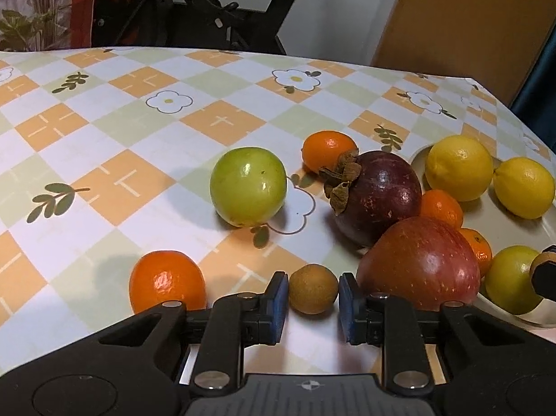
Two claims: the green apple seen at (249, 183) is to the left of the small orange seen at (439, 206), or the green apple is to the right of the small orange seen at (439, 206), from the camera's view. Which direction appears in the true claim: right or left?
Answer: Left.
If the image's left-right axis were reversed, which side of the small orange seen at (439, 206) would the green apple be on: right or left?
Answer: Right.
